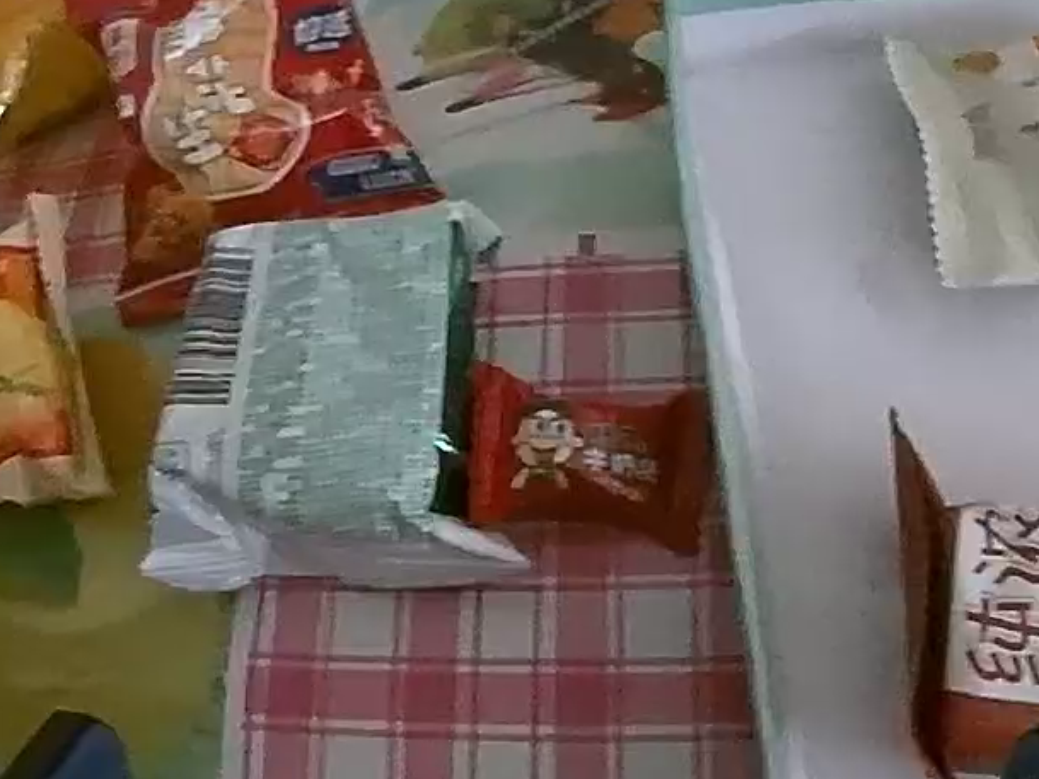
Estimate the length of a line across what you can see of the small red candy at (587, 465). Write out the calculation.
Physical size ~ 2.3 cm
Opposite edges: (580, 526), (596, 390)
Size in pixels = sqrt((596 - 580)**2 + (526 - 390)**2) = 137 px
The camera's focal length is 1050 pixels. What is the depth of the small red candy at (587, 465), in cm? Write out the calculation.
Distance from the camera = focal length * physical size / size in pixels = 1050 * 2.3 / 137 = 17.6 cm
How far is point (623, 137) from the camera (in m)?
0.219
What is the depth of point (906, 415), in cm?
18.2
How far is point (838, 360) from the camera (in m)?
0.188
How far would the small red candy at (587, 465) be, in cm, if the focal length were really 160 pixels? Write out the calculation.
Distance from the camera = focal length * physical size / size in pixels = 160 * 2.3 / 137 = 2.7 cm
